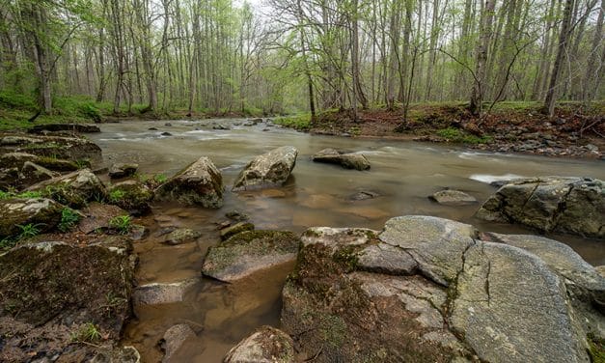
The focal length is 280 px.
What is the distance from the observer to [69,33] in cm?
1078

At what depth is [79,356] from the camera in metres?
1.66

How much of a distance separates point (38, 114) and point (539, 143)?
18745 mm

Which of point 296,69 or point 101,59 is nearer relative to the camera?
point 296,69

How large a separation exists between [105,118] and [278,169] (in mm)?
17306

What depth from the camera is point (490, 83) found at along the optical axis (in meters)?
21.7

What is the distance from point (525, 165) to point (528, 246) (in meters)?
6.85

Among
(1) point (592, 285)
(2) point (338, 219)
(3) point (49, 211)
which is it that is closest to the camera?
(1) point (592, 285)

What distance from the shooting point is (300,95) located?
32750 millimetres

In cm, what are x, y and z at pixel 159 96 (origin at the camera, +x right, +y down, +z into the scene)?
(-1796, -1074, 3531)

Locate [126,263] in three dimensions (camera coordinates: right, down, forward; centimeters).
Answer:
(-151, 70, 241)

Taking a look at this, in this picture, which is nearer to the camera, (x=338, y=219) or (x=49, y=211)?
(x=49, y=211)

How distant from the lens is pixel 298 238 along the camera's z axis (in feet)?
10.2

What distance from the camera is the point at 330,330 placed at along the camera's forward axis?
179 cm

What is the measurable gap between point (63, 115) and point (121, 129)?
257 centimetres

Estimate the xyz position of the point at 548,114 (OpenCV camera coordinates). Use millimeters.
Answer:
(9963, -2715, 11367)

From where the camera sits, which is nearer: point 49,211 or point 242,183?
point 49,211

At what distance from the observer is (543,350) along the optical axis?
1386 millimetres

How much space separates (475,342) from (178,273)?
7.93 feet

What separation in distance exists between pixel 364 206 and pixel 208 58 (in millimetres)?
35540

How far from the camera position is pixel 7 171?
397 centimetres

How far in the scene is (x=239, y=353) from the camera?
1629 millimetres

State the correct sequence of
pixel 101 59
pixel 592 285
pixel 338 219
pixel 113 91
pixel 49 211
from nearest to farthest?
pixel 592 285, pixel 49 211, pixel 338 219, pixel 101 59, pixel 113 91
